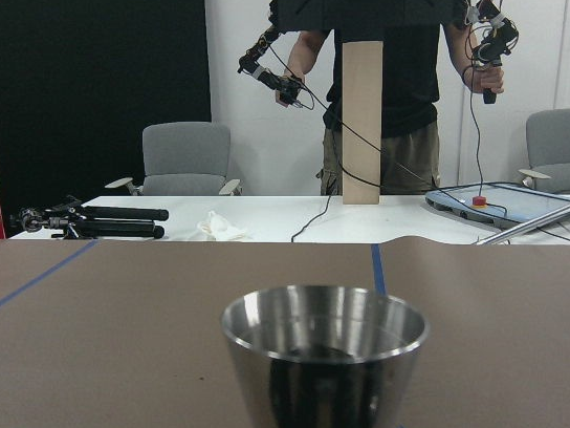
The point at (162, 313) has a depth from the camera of 48.2 cm.
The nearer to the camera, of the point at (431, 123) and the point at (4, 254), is the point at (4, 254).
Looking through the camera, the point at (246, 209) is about 125.1 cm away.
